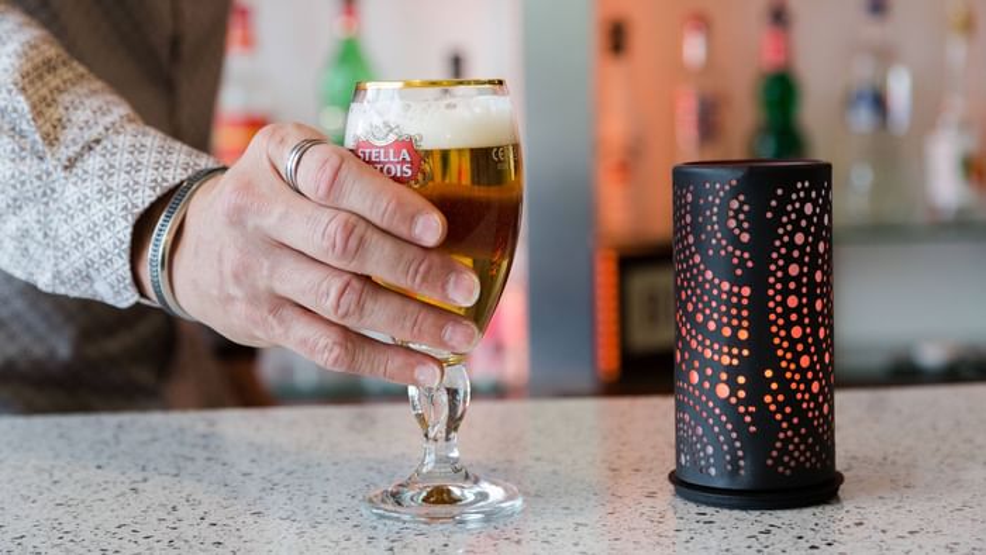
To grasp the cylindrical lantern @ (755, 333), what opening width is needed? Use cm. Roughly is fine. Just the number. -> 7
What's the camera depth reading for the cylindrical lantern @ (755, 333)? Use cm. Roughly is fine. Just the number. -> 97
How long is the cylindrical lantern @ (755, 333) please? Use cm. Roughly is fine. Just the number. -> 15
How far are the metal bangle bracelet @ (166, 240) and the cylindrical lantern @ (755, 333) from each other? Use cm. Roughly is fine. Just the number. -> 30
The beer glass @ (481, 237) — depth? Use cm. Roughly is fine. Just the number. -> 96
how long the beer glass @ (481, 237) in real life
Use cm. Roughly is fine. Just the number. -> 19
